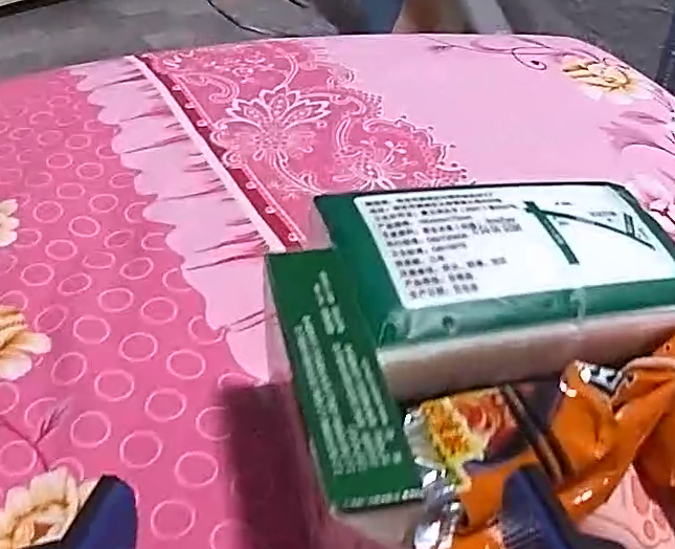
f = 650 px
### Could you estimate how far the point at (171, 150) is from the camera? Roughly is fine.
36 centimeters

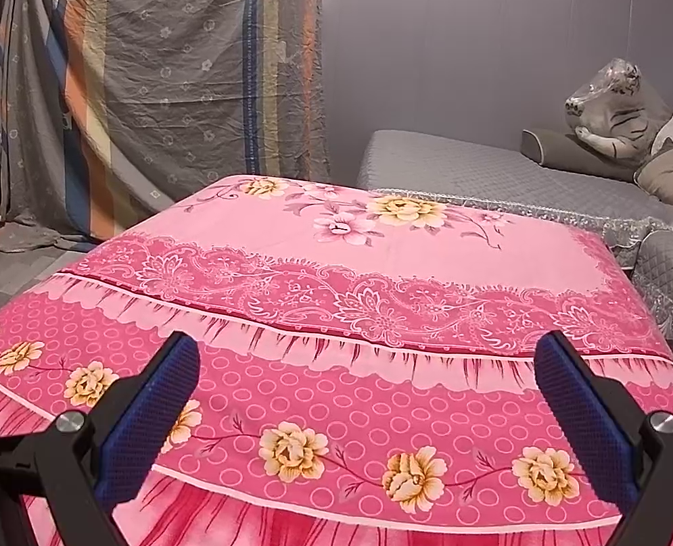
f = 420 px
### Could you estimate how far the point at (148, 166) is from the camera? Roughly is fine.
158 centimeters

